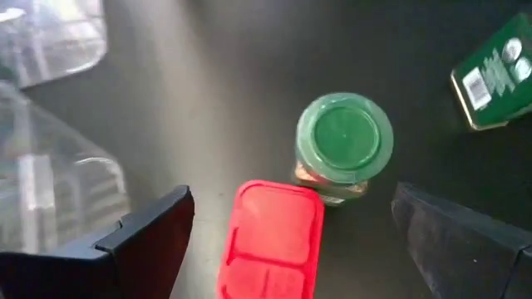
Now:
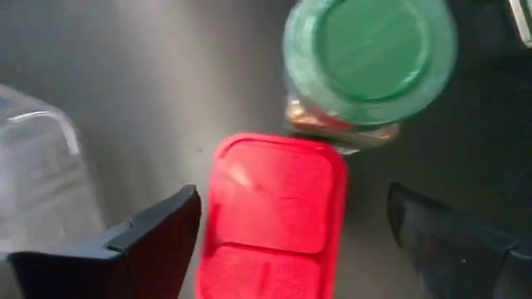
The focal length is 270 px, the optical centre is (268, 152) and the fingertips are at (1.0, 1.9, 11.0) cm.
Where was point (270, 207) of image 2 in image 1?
[273, 230]
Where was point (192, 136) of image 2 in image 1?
[215, 184]
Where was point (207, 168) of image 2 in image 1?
[226, 205]
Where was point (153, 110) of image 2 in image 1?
[186, 163]
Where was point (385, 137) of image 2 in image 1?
[359, 191]
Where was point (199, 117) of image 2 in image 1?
[222, 170]
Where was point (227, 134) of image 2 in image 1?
[244, 180]
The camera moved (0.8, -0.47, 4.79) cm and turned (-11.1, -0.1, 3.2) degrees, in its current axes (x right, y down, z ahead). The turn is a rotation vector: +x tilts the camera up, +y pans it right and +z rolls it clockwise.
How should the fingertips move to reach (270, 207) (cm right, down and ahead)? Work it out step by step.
Match in image 1: (273, 230)
Lens distortion: small
Corrected for the turn = (273, 230) rotated by (11.1, 0.1, -3.2) degrees = (276, 175)
Shift in y = 175 - 207 = -32 px
Pixels from centre = 175 - 152 = 23 px
Depth = (focal length * move down - pixels from centre * move ahead) / shift = (270 * (-0.47) - 23 * 4.79) / (-32) = (-126.9 - 110.17) / (-32) = -237.07 / (-32) = 7.4 cm
Right of the camera = (x - centre x) * depth / focal length = (270 - 268) * 7.4 / 270 = 0.1 cm
Down from the camera = (y - centre y) * depth / focal length = (207 - 152) * 7.4 / 270 = 1.5 cm
From the fingertips = (right, down, depth) - fingertips = (0.1, 1.5, 7.4) - (1.0, 1.9, 11.0) = (-0.9, -0.4, -3.6) cm
Would the fingertips close on that exact spot? maybe
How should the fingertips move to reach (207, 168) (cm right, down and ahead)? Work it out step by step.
Match in image 1: (226, 205)
Lens distortion: small
Corrected for the turn = (226, 205) rotated by (11.1, 0.1, -3.2) degrees = (229, 154)
Shift in x = 229 - 207 = 22 px
Pixels from centre = 229 - 268 = -39 px
Depth = (focal length * move right - pixels from centre * move ahead) / shift = (270 * 0.8 - (-39) * 4.79) / 22 = (216 - (-186.81)) / 22 = 402.81 / 22 = 18.3 cm
Right of the camera = (x - centre x) * depth / focal length = (207 - 268) * 18.3 / 270 = -4.1 cm
Down from the camera = (y - centre y) * depth / focal length = (168 - 152) * 18.3 / 270 = 1.1 cm
From the fingertips = (right, down, depth) - fingertips = (-4.1, 1.1, 18.3) - (1.0, 1.9, 11.0) = (-5.1, -0.8, 7.3) cm
Would the fingertips close on that exact spot? no
